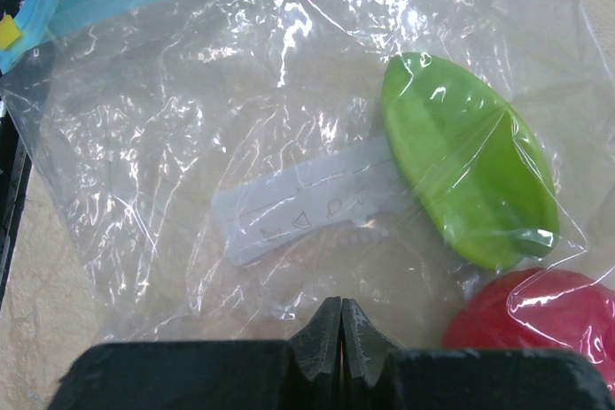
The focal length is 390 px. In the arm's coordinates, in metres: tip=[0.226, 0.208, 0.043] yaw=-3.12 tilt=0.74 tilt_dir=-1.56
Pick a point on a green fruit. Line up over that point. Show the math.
Green fruit: pixel (466, 149)
Where the gripper would land: (340, 283)
Gap right in the picture ≈ 0.044 m
Gap up in the picture ≈ 0.055 m
Picture right, in the arm's axes = (cos(yaw), sin(yaw)) = (cos(-3.12), sin(-3.12)) = (-1.000, -0.022)
Picture up, in the arm's axes = (-sin(yaw), cos(yaw)) = (0.022, -1.000)
Move = gap right × picture right + gap up × picture up = 0.044 × (-1.000, -0.022) + 0.055 × (0.022, -1.000) = (-0.043, -0.056) m
Goal = tip + move = (0.226, 0.208) + (-0.043, -0.056) = (0.183, 0.152) m
Distance to move = √((-0.043)² + (-0.056)²) = 0.071 m
Already lined up (within 0.02 m)? 0.071 ≥ 0.02, so no
